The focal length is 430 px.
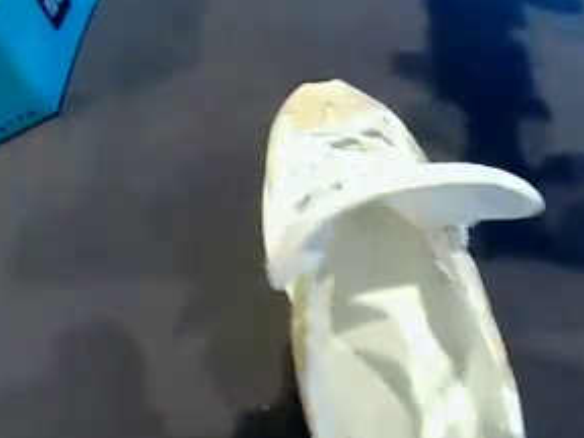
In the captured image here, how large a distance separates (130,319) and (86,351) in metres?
0.043

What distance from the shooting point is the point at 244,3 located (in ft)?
1.281

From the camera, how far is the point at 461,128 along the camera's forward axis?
0.298 metres

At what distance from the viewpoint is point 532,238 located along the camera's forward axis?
0.839ft

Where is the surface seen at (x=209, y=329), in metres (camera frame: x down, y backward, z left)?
(0.066, -0.260, 0.053)

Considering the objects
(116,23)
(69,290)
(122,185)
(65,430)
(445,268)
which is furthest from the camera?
(116,23)

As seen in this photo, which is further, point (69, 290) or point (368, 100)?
point (69, 290)

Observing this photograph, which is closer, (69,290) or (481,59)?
(69,290)

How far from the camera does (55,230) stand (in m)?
0.311

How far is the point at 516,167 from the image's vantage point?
0.279 metres

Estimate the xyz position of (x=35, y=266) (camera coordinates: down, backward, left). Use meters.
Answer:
(0.024, -0.301, 0.210)

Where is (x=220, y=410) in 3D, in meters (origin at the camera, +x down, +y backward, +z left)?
(0.111, -0.238, 0.048)

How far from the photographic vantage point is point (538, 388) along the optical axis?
215mm

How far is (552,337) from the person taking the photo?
0.226 metres

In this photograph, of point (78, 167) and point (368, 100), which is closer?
point (368, 100)

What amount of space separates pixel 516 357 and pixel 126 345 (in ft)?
0.827

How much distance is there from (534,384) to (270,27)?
0.358m

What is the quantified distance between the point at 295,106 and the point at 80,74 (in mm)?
280

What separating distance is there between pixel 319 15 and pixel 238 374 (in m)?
0.311

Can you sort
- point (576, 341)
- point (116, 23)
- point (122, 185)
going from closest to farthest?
point (576, 341) → point (122, 185) → point (116, 23)

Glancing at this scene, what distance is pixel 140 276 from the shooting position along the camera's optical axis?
282 millimetres

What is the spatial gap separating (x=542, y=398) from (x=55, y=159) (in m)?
0.423

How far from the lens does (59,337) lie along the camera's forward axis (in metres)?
0.274
